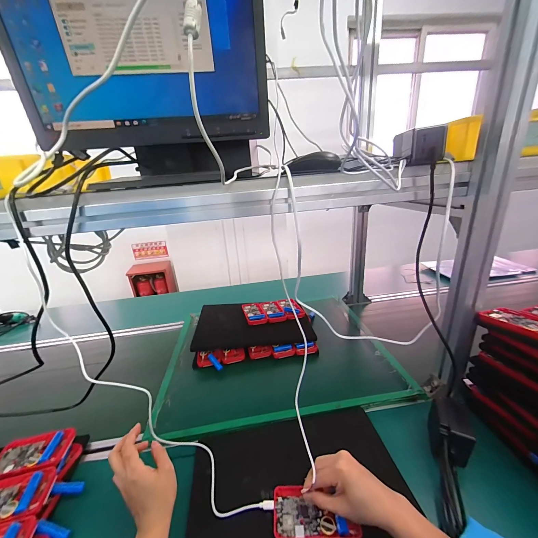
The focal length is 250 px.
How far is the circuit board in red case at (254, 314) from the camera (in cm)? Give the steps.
Edges: (241, 305), (267, 322)
True size ≈ 10.2 cm
Apparent size = √((267 - 241)² + (322 - 305)²) = 31 px
Depth = focal length · true size / apparent size = 250 · 10.2 / 31 = 82.3 cm
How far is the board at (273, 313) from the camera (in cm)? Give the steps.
Edges: (269, 301), (278, 322)
True size ≈ 7.5 cm
Apparent size = √((278 - 269)² + (322 - 301)²) = 23 px
Depth = focal length · true size / apparent size = 250 · 7.5 / 23 = 81.5 cm
